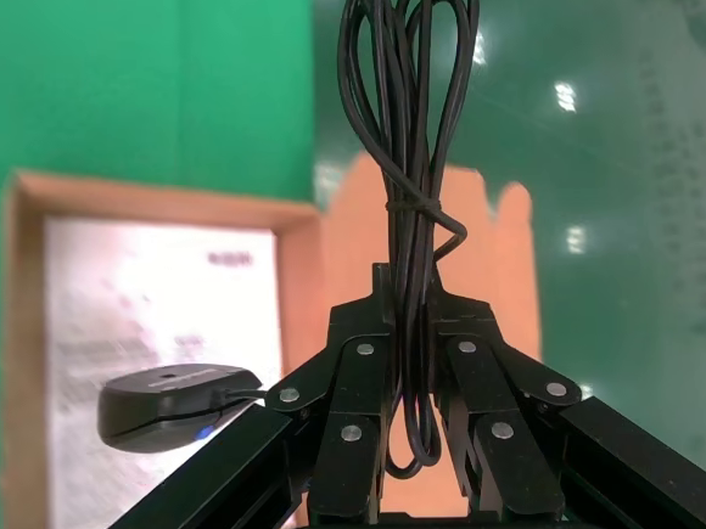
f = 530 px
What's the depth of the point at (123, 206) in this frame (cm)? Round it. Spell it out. Thirty-three centimetres
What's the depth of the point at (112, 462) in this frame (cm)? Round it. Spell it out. Thirty-one centimetres
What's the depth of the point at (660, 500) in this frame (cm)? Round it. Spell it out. Eight centimetres
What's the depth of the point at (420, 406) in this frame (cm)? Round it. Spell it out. Fourteen centimetres
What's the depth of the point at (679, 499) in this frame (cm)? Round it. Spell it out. Seven centimetres
